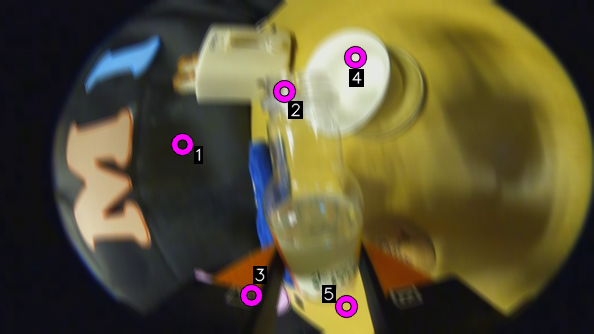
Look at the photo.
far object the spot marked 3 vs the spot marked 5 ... The spot marked 5.
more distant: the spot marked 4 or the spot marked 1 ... The spot marked 1.
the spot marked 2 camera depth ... 7.9 cm.
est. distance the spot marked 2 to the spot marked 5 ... 33.0 cm.
